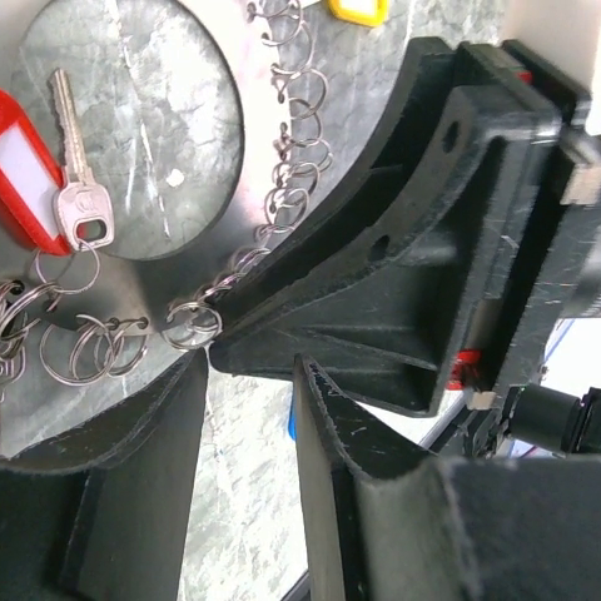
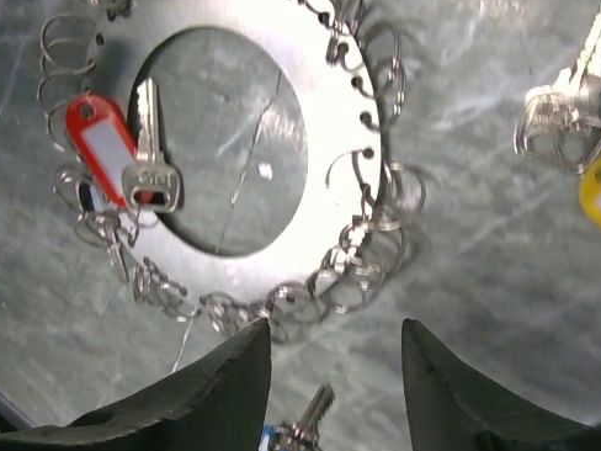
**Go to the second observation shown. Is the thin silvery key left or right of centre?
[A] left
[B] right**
[B]

